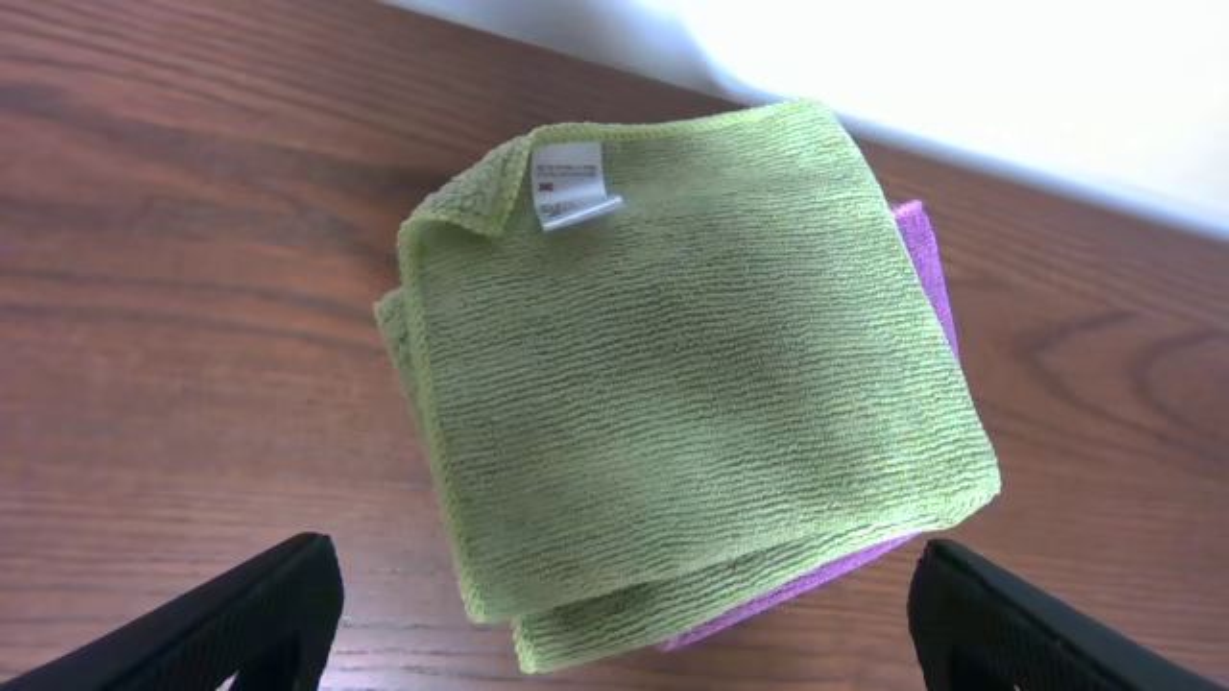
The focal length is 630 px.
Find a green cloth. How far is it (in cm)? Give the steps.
Pixel: (684, 382)
Edges: (429, 452), (909, 262)
Size in pixels = √((909 - 429)² + (452 - 262)²) = 516 px
Physical size ≈ 14.2 cm
Depth = focal length × physical size / size in pixels = 630 × 14.2 / 516 = 17.3 cm
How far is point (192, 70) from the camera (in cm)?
25.3
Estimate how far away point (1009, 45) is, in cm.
29.9
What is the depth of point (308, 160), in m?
0.261
